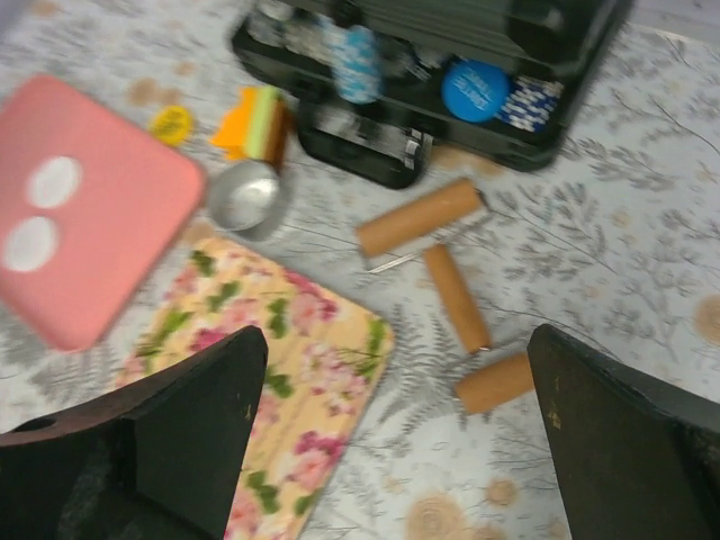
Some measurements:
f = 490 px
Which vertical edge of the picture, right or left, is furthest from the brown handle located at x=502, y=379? left
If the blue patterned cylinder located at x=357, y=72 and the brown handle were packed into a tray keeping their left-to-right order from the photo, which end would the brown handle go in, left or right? right
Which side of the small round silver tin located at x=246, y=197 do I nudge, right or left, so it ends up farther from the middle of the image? right
